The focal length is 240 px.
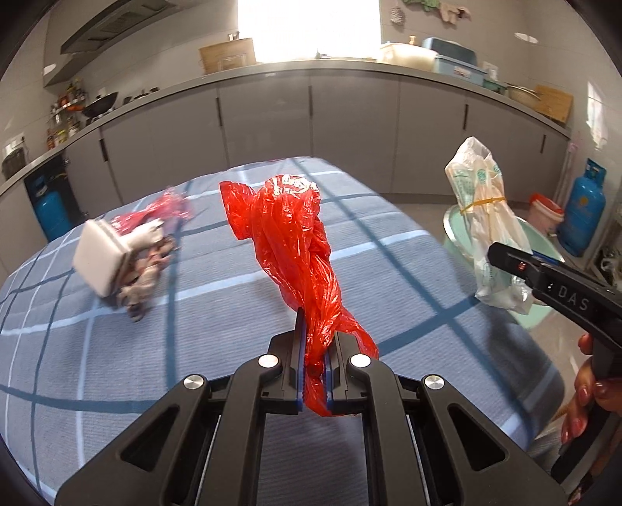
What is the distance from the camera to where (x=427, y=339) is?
15.3 cm

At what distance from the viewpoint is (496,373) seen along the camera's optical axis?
0.392 feet

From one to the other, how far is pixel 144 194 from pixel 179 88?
668 mm

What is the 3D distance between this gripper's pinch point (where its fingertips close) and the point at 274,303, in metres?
0.067

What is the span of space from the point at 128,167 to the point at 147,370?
1.450 m

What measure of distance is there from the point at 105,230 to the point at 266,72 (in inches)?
40.94

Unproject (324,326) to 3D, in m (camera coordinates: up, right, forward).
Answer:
(-0.030, 0.005, 0.098)

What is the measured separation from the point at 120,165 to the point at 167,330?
146.5 centimetres

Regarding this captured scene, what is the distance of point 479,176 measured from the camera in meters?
0.161

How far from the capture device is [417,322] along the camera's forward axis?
0.545 feet

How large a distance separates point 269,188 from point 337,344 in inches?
3.12

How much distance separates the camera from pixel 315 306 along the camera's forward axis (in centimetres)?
10.0

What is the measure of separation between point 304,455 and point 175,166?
1.369m

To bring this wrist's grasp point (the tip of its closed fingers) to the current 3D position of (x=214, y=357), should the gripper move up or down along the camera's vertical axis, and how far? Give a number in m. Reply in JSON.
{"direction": "down", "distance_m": 0.038}

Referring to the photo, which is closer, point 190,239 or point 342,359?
point 342,359

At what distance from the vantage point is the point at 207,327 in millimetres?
172

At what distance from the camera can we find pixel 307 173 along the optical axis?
402 mm

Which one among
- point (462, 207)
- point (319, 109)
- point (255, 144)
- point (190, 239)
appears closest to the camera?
point (462, 207)

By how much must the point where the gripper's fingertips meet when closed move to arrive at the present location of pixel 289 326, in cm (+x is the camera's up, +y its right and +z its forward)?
(-1.8, -1.6, 4.2)

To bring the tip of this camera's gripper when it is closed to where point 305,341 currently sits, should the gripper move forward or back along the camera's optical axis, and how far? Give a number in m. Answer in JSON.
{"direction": "back", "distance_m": 0.038}

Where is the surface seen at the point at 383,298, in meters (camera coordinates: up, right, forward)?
(-0.035, 0.059, 0.188)

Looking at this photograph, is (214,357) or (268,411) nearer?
(268,411)

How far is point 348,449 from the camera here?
101mm

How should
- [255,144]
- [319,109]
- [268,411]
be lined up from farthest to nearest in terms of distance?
1. [255,144]
2. [319,109]
3. [268,411]

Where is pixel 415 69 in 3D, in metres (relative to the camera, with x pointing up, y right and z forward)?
(0.879, 0.493, 0.799)

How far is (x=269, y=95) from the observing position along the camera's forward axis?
910 millimetres

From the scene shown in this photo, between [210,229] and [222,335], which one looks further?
[210,229]
